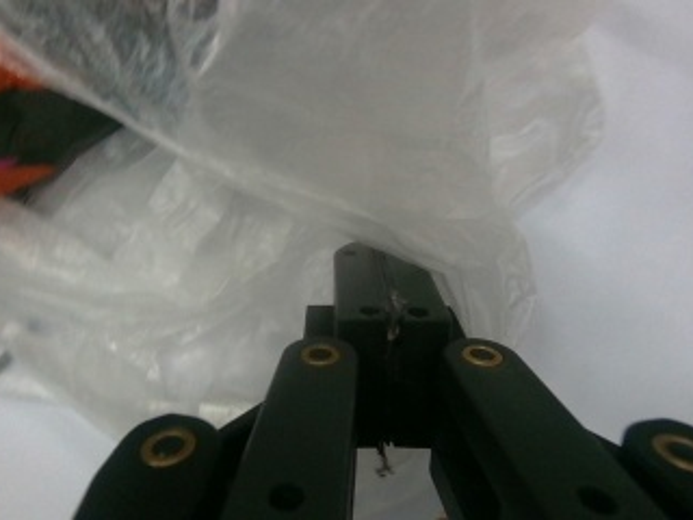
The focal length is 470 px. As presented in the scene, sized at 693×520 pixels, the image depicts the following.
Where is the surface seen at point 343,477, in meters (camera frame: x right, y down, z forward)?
(0.000, 0.024, 0.051)

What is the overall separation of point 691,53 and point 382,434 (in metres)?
0.175

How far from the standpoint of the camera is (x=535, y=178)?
0.135 m

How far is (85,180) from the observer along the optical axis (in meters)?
0.132

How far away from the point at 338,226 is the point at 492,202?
0.141 ft

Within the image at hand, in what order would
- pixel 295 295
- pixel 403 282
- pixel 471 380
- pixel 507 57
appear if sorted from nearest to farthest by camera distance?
1. pixel 471 380
2. pixel 403 282
3. pixel 295 295
4. pixel 507 57

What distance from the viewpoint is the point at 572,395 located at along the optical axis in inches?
4.73

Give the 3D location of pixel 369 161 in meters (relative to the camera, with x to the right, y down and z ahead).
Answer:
(0.007, -0.029, 0.139)

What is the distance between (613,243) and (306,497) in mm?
122

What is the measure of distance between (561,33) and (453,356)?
14.6 cm

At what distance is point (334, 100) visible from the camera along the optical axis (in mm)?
148

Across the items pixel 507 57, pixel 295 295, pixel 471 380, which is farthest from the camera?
pixel 507 57

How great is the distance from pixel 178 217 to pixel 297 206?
0.034 m

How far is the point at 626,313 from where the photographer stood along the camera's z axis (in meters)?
0.128

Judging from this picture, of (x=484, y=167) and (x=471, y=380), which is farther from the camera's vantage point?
(x=484, y=167)

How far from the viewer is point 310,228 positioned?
5.08 inches

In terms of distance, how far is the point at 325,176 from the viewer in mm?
136

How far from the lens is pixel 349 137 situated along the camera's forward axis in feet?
0.470

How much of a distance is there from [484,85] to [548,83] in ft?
0.072

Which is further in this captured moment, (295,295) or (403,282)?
(295,295)

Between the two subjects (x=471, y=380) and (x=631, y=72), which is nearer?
(x=471, y=380)

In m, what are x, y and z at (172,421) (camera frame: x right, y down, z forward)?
(-0.023, 0.021, 0.061)

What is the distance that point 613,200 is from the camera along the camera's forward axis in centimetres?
14.2
